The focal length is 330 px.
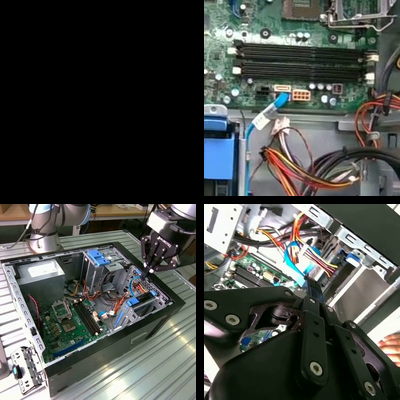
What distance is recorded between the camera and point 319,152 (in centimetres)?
37.2

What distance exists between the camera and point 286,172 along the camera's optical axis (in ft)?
0.97

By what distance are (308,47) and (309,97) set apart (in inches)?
2.14

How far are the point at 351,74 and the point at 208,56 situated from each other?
15.5 centimetres

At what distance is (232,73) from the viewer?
0.35 metres

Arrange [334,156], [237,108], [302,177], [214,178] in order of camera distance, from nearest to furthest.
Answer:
[214,178] → [302,177] → [334,156] → [237,108]

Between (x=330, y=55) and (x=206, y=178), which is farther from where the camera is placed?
(x=330, y=55)

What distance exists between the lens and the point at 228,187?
209 millimetres

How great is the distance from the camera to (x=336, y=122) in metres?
0.38

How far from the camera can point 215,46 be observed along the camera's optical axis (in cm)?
35.0

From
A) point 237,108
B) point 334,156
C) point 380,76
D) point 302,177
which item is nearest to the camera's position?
point 302,177

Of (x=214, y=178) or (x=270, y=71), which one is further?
(x=270, y=71)

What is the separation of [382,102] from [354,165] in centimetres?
7.1

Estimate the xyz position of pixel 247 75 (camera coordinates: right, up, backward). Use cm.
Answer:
(-5.7, 2.3, -34.6)

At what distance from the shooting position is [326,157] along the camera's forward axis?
1.100 ft

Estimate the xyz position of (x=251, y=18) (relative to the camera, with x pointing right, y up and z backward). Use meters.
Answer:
(-0.056, 0.085, -0.361)

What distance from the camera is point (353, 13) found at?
382 millimetres

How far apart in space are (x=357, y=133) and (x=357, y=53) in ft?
0.28

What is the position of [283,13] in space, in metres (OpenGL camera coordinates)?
(-0.021, 0.090, -0.366)

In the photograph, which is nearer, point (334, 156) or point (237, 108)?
point (334, 156)

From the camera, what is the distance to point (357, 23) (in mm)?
378

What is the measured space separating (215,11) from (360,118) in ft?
0.64

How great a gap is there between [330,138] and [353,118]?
0.113 feet
